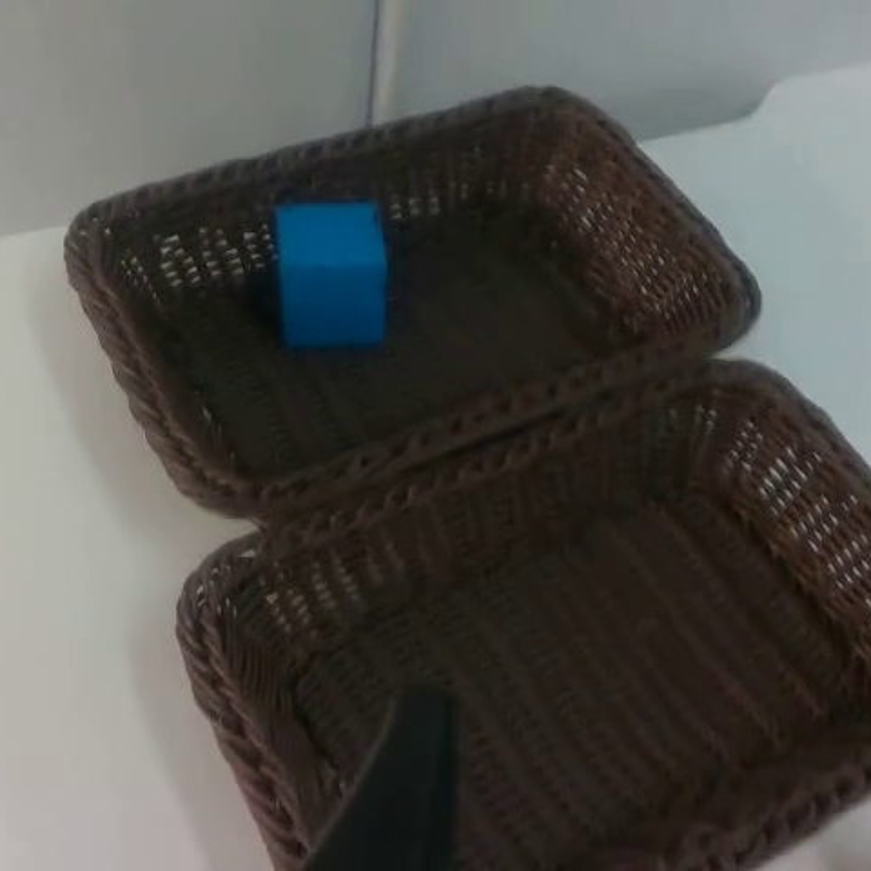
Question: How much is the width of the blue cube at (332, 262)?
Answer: 4.9 cm

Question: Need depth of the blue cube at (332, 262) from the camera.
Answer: 51.4 cm

